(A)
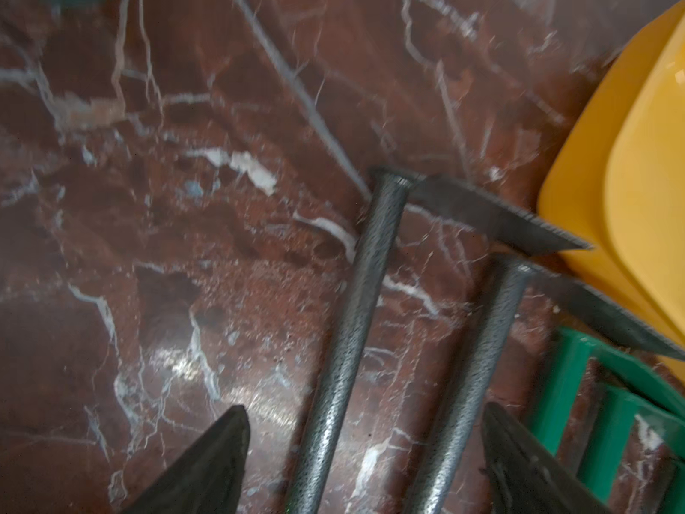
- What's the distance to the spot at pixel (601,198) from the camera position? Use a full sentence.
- The spot at pixel (601,198) is at a depth of 0.160 metres.
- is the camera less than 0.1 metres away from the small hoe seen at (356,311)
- nope
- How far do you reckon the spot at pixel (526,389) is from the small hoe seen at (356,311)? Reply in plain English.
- Straight-line distance, the spot at pixel (526,389) to the small hoe seen at (356,311): 0.175 metres.
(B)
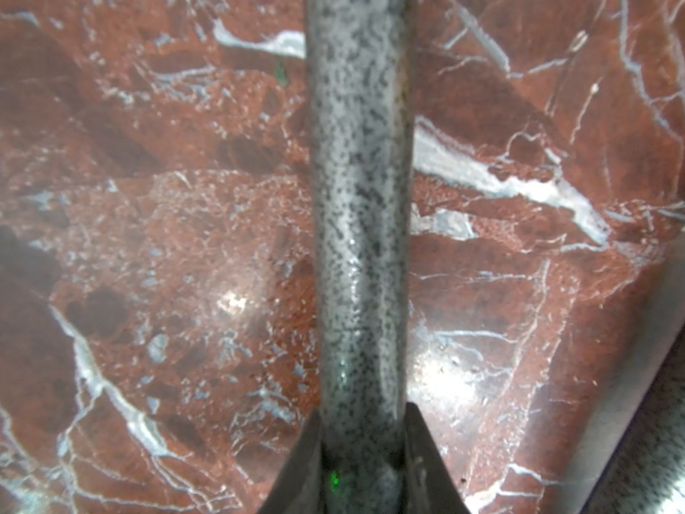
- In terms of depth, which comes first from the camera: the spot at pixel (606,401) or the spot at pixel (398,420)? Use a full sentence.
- For the spot at pixel (606,401) versus the spot at pixel (398,420), closer to the camera is the spot at pixel (398,420).
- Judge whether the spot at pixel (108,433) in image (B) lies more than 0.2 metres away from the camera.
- nope
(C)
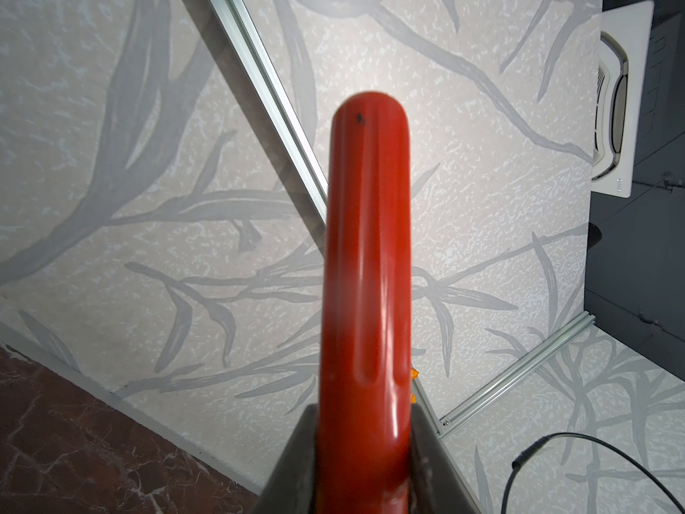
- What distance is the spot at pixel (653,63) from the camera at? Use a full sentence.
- The spot at pixel (653,63) is at a depth of 1.353 metres.
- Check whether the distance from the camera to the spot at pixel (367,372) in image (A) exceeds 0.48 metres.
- nope
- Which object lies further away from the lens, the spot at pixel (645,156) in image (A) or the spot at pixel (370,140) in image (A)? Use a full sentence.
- Checking the spot at pixel (645,156) in image (A) against the spot at pixel (370,140) in image (A), the farther from the camera turns out to be the spot at pixel (645,156) in image (A).
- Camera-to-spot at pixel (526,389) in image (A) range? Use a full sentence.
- The spot at pixel (526,389) in image (A) appears at a camera distance of 0.234 metres.
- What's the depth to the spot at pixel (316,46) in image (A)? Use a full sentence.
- Looking through the camera, the spot at pixel (316,46) in image (A) is about 0.197 metres away.
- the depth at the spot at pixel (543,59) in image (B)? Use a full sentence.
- The camera is separated from the spot at pixel (543,59) in image (B) by 0.075 metres.
